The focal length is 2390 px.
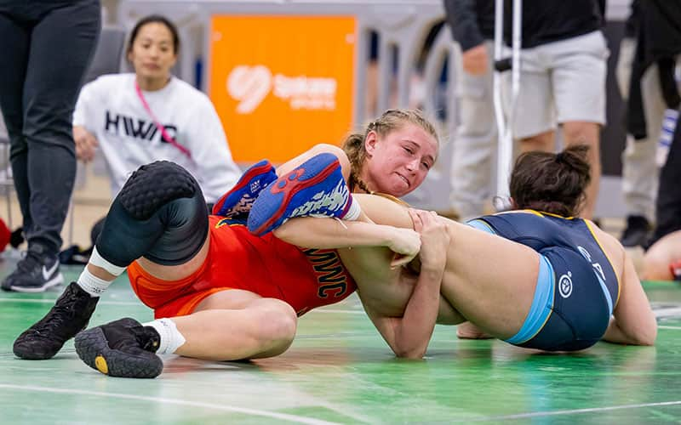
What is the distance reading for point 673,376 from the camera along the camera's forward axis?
587cm

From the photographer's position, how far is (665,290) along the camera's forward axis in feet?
34.8

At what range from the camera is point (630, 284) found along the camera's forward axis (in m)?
6.77

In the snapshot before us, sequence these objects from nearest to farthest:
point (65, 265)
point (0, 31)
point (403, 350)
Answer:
point (403, 350) < point (0, 31) < point (65, 265)

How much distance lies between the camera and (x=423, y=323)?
6.07m

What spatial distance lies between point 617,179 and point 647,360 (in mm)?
11029

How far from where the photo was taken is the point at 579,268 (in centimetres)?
629

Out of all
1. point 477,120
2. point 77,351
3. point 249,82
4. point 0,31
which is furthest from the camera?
point 249,82

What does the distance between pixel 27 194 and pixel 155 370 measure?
13.8 feet

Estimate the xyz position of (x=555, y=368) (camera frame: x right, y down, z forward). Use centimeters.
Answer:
(54, 39, 604)

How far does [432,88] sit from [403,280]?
1174cm

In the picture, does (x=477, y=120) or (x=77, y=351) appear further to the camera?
(x=477, y=120)

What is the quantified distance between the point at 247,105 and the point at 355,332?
9961 mm

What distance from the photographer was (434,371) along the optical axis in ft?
18.9

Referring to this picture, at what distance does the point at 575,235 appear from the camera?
6530mm

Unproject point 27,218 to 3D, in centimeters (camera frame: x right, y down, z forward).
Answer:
(-122, 2, 932)

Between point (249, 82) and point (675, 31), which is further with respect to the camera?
point (249, 82)

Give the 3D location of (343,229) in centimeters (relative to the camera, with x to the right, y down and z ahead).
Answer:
(1, 4, 563)

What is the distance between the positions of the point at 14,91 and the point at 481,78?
5.30 m

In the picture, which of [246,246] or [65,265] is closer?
[246,246]

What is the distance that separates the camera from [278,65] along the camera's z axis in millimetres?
17209

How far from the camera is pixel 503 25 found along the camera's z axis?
12.3 metres

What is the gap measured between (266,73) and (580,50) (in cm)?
574
